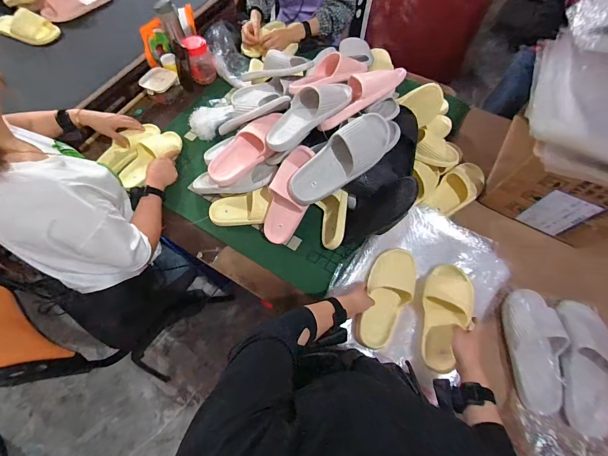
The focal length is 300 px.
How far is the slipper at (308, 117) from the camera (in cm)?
73.9
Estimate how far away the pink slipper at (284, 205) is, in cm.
76.4
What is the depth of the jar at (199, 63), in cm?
107.6
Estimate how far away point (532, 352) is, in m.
0.66
